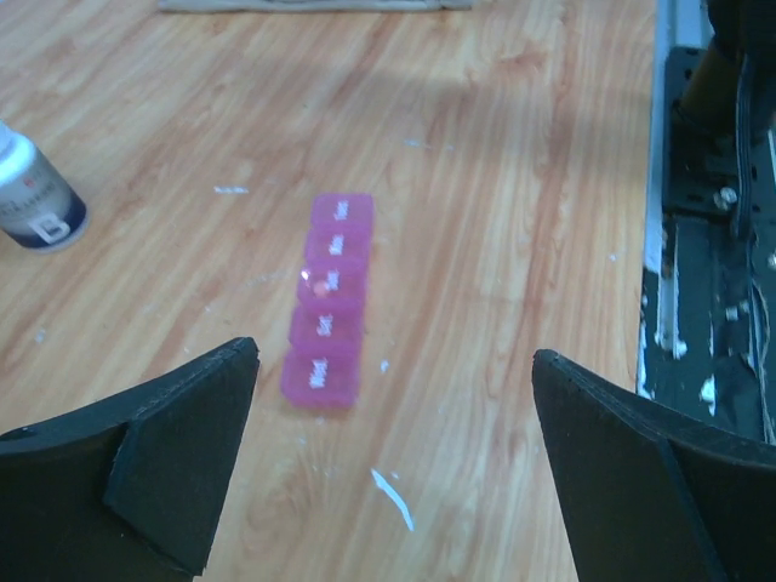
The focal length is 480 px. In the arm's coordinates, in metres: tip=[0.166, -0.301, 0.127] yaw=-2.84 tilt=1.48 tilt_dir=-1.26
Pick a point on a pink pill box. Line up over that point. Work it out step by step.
Pink pill box: at (319, 381)
Going straight down, the gripper lands at: (410, 458)
Gap right in the image ≈ -0.046 m
Gap up in the image ≈ 0.032 m
Image right, in the arm's axes = (cos(yaw), sin(yaw)) = (cos(-2.84), sin(-2.84)) = (-0.955, -0.297)
Image up, in the arm's axes = (-sin(yaw), cos(yaw)) = (0.297, -0.955)
Move = gap right × image right + gap up × image up = -0.046 × (-0.955, -0.297) + 0.032 × (0.297, -0.955) = (0.053, -0.017) m
Goal = tip + move = (0.166, -0.301) + (0.053, -0.017) = (0.219, -0.318) m
Length of the move = √(0.053² + (-0.017)²) = 0.056 m
Already lined up (within 0.02 m)? 0.056 ≥ 0.02, so no
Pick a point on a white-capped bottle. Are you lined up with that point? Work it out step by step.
White-capped bottle: at (44, 215)
Going straight down, the gripper lands at: (410, 458)
Gap right in the image ≈ -0.240 m
Gap up in the image ≈ 0.144 m
Image right, in the arm's axes = (cos(yaw), sin(yaw)) = (cos(-2.84), sin(-2.84)) = (-0.955, -0.297)
Image up, in the arm's axes = (-sin(yaw), cos(yaw)) = (0.297, -0.955)
Move = gap right × image right + gap up × image up = -0.240 × (-0.955, -0.297) + 0.144 × (0.297, -0.955) = (0.272, -0.066) m
Goal = tip + move = (0.166, -0.301) + (0.272, -0.066) = (0.438, -0.367) m
Length of the move = √(0.272² + (-0.066)²) = 0.280 m
Lined up (within 0.02 m)? 0.280 ≥ 0.02, so no
